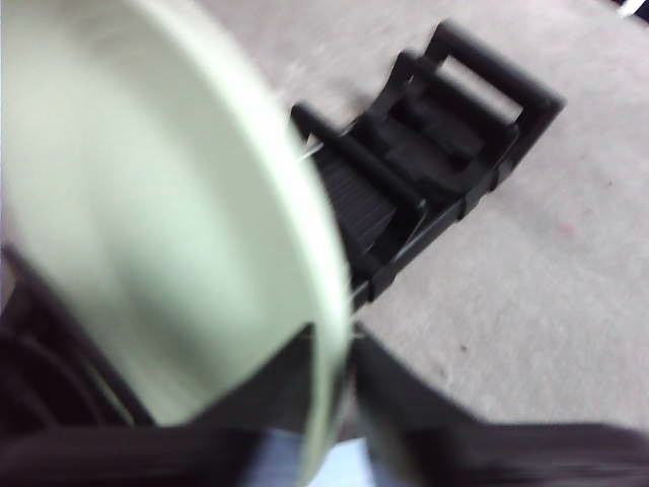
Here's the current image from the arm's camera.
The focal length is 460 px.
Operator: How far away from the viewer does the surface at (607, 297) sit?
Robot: Roughly 0.347 m.
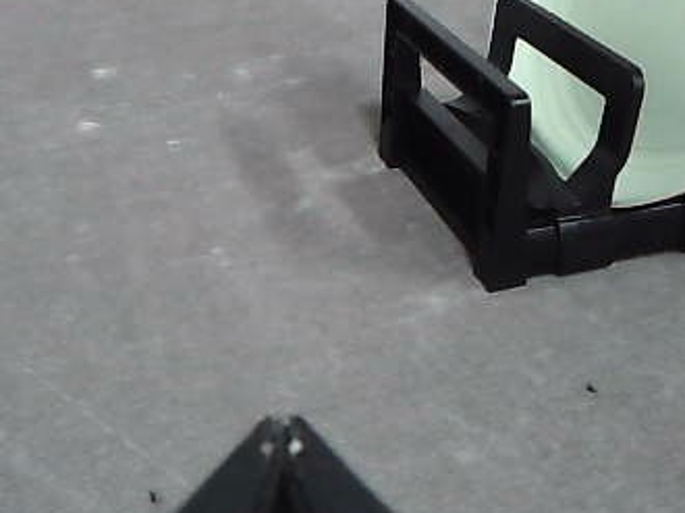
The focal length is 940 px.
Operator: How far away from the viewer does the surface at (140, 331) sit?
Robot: Roughly 0.335 m.
